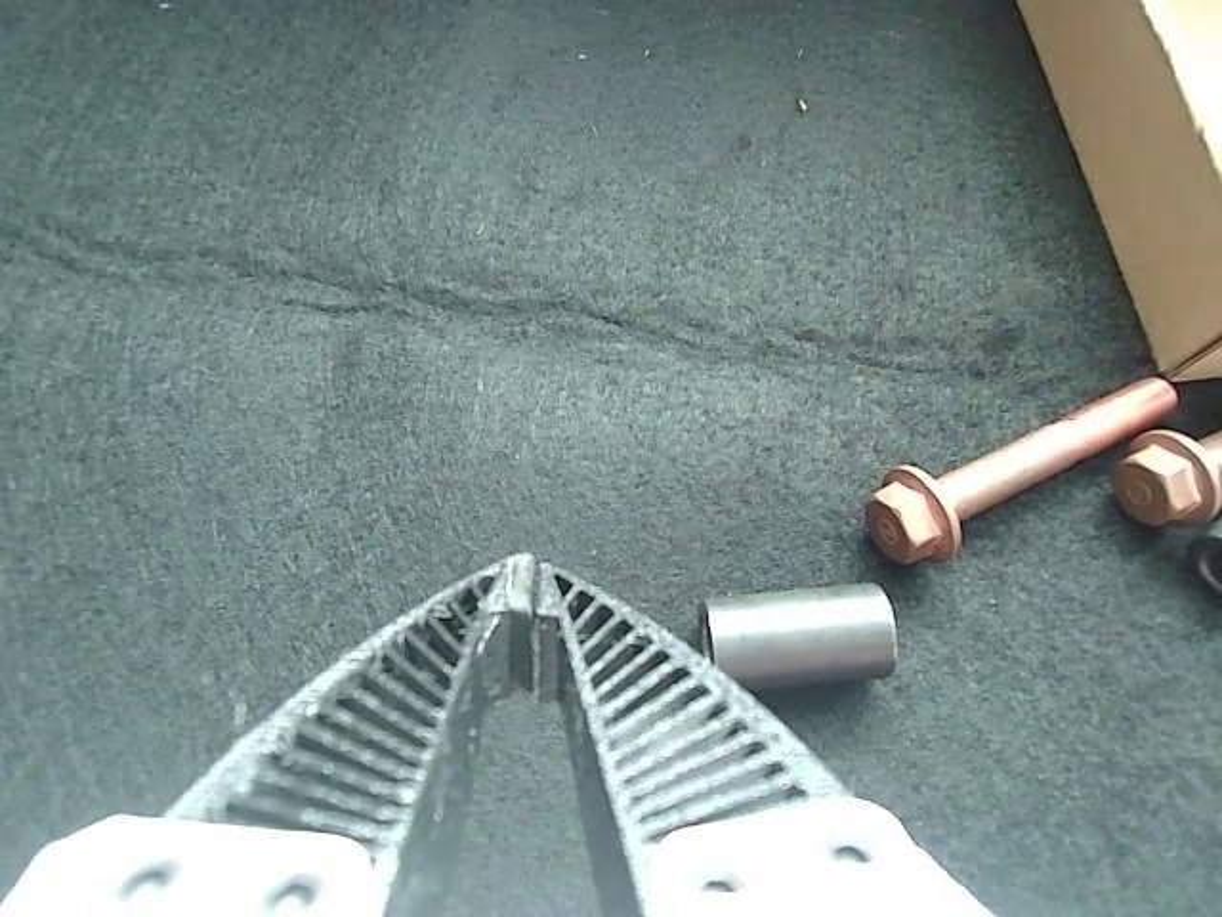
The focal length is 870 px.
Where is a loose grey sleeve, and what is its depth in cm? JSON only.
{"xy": [802, 637], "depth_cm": 14.4}
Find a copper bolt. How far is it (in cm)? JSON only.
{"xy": [1011, 469], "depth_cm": 16.5}
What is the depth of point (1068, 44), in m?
0.211
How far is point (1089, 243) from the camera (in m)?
0.201
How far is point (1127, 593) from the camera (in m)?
0.166
